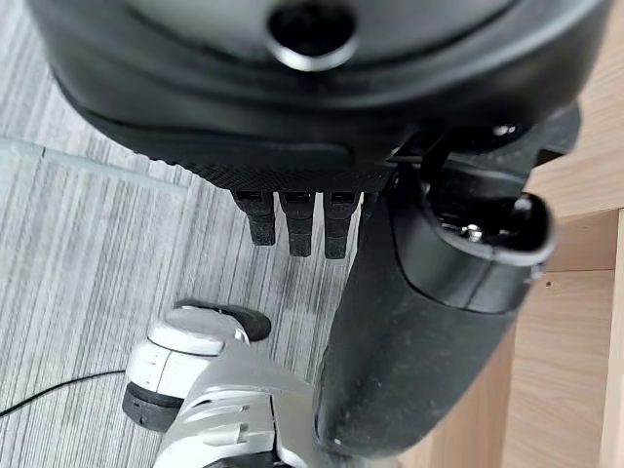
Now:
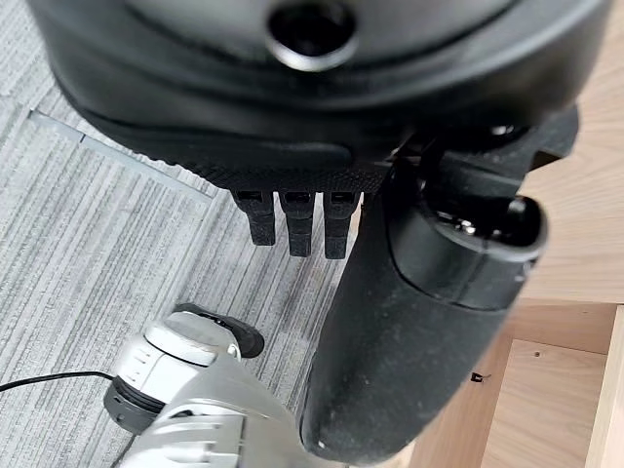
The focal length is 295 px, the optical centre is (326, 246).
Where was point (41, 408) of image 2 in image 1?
[67, 424]
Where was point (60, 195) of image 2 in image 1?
[35, 215]
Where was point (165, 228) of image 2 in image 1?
[147, 228]
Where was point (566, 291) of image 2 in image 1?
[561, 208]
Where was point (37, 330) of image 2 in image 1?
[46, 351]
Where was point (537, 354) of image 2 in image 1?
[548, 284]
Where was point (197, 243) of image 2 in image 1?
[183, 237]
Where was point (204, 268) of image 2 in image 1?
[195, 261]
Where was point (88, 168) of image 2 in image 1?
[56, 181]
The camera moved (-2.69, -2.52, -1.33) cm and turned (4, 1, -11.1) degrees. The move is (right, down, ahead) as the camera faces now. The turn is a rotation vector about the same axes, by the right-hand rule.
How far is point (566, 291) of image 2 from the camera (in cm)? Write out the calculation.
Same point in image 1: (561, 208)
Lens distortion: small
Corrected for the turn = (561, 208) rotated by (-4, -1, 11.1) degrees = (553, 274)
Disparity in y = 274 - 291 = -17 px
Pixels from centre = 274 - 246 = 28 px
Depth = (focal length * move down - pixels from centre * move ahead) / disparity = (295 * (-2.52) - 28 * (-1.33)) / (-17) = (-743.4 - (-37.24)) / (-17) = -706.16 / (-17) = 41.5 cm
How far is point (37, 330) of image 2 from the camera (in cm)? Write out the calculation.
Same point in image 1: (46, 351)
Lens distortion: small
Corrected for the turn = (46, 351) rotated by (-4, -1, 11.1) degrees = (12, 317)
Disparity in x = 12 - 37 = -25 px
Pixels from centre = 12 - 326 = -314 px
Depth = (focal length * move right - pixels from centre * move ahead) / disparity = (295 * (-2.69) - (-314) * (-1.33)) / (-25) = (-793.55 - 417.62) / (-25) = -1211.17 / (-25) = 48.4 cm
